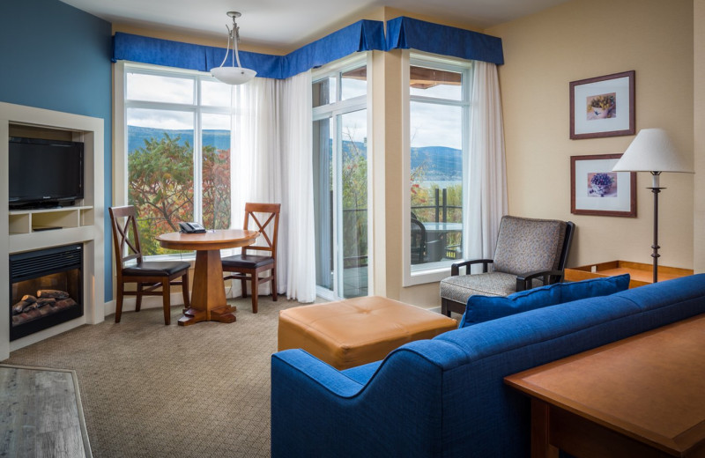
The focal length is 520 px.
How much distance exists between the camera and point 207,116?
5371mm

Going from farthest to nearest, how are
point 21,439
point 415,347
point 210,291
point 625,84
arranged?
point 210,291 → point 625,84 → point 21,439 → point 415,347

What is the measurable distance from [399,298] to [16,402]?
2.79m

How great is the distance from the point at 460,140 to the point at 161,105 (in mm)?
2936

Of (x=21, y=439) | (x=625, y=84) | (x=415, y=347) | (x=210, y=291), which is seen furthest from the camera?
(x=210, y=291)

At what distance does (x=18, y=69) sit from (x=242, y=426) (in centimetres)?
319

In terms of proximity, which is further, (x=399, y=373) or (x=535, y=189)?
(x=535, y=189)

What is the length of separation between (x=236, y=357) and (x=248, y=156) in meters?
2.45

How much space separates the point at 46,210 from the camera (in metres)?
3.93

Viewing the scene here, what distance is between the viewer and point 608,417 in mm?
1125

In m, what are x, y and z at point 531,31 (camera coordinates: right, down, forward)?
(1.56, -1.72, 4.50)

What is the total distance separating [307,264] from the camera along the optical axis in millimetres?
5219

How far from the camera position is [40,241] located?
386 cm

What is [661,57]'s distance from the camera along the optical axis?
3.61 m

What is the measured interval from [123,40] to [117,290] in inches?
87.9

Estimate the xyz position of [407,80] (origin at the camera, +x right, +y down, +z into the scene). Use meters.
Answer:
(0.46, -1.25, 4.36)

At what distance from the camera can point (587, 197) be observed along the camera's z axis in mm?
4105

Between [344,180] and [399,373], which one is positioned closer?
[399,373]

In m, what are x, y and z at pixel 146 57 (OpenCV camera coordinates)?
(-1.90, -1.58, 4.76)

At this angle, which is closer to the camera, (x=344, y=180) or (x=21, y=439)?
(x=21, y=439)

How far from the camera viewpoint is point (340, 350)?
8.17 feet

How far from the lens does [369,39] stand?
4.22 meters

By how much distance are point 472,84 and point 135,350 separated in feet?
11.9
